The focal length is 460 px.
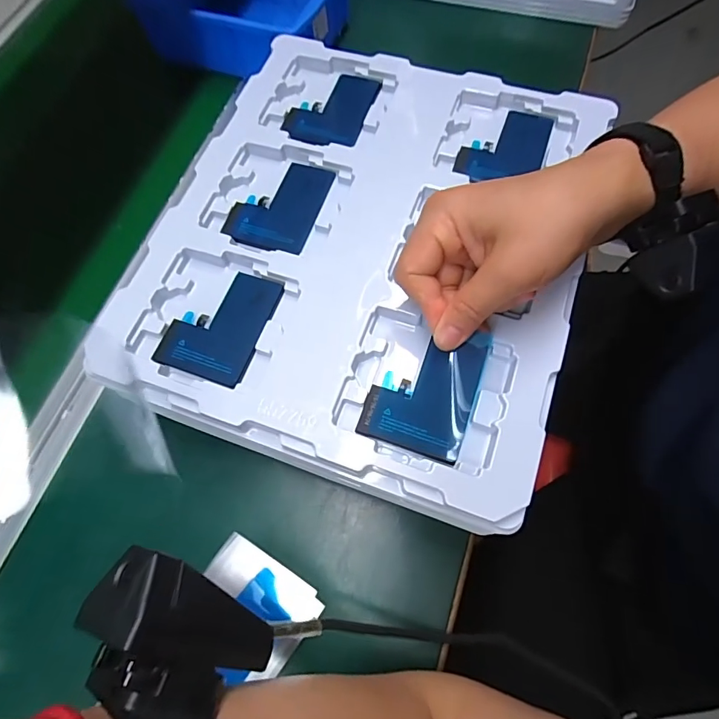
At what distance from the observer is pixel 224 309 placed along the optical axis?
0.301 metres

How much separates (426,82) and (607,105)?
0.446 ft

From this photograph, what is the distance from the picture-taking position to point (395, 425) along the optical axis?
264 mm

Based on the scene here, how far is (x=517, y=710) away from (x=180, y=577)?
7.14 inches

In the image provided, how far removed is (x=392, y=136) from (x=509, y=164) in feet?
0.294

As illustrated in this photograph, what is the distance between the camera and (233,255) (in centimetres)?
30.9

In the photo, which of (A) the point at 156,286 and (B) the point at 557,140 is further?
(B) the point at 557,140

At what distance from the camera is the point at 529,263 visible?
225 mm

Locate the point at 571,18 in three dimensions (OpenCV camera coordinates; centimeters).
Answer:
(22.5, -36.2, 48.4)

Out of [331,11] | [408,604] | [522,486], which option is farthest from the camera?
[331,11]

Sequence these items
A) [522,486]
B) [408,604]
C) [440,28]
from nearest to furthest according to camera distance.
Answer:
1. [522,486]
2. [408,604]
3. [440,28]

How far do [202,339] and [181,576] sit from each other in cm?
16.5

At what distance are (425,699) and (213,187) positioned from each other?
1.104ft

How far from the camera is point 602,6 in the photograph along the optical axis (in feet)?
1.520

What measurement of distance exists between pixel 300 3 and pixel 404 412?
0.485 m

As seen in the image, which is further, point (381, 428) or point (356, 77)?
point (356, 77)

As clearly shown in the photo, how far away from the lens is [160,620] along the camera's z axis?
15.1 cm

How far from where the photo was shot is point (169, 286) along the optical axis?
30.4 centimetres

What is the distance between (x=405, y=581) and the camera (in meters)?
0.297

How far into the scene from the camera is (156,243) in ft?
1.021

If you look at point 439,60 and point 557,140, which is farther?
point 439,60

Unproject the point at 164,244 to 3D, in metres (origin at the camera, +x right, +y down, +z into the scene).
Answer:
(-0.133, -0.079, 0.310)

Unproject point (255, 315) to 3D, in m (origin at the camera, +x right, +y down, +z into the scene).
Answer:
(-0.067, -0.028, 0.296)
